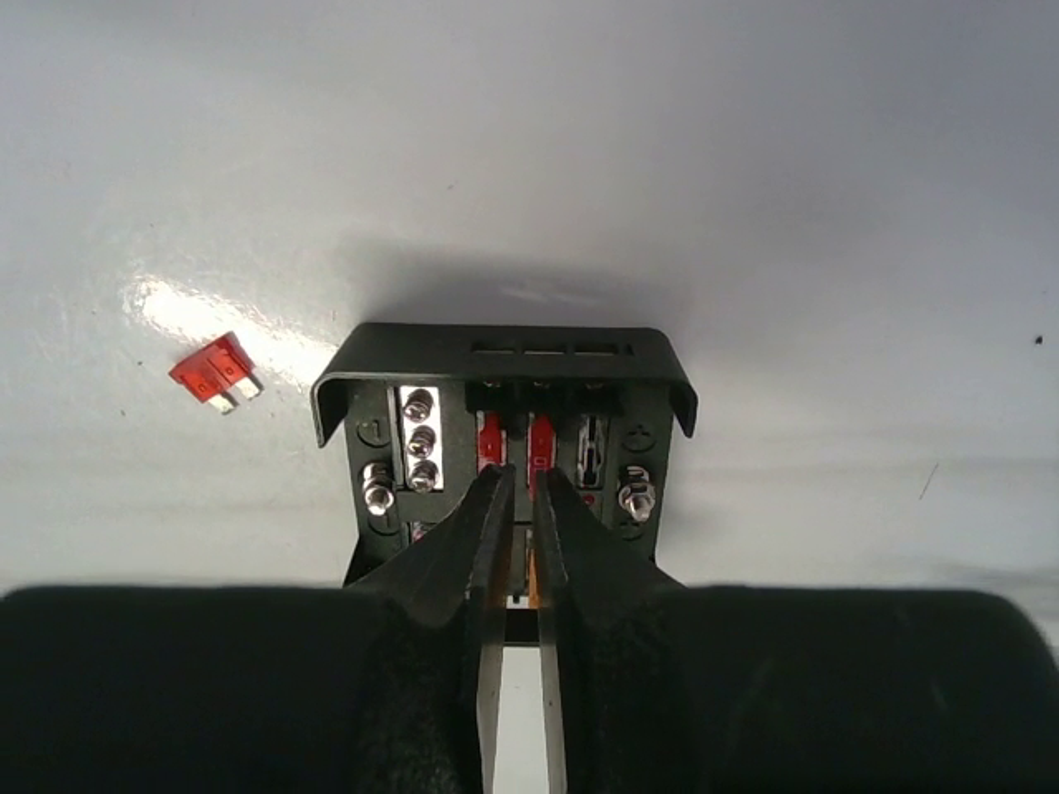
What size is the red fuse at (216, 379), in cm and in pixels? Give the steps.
True size ≈ 1.8 cm
Opposite edges: (194, 393), (249, 359)
Size in the image = sqrt((249 - 194)^2 + (393 - 359)^2) = 65 px
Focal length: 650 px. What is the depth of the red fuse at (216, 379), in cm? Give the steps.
Distance = focal length * true size / size in the image = 650 * 1.8 / 65 = 18.0 cm
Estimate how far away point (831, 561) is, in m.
0.209
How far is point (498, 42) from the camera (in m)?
0.142
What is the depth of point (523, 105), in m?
0.148
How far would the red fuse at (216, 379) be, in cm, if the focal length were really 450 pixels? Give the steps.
Distance = focal length * true size / size in the image = 450 * 1.8 / 65 = 12.5 cm
